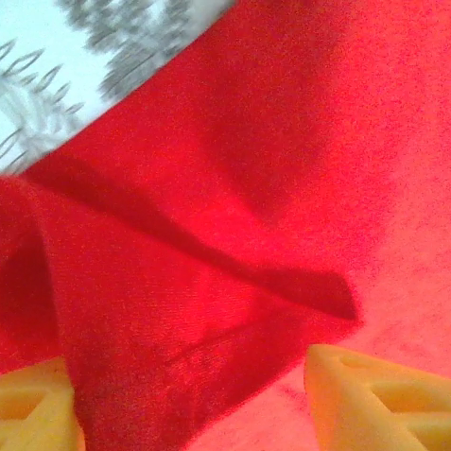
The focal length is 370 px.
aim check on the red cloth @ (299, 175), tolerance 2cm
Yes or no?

no

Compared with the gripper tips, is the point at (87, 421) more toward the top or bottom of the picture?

bottom

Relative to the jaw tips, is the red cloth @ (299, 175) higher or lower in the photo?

higher

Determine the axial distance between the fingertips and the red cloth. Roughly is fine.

5cm

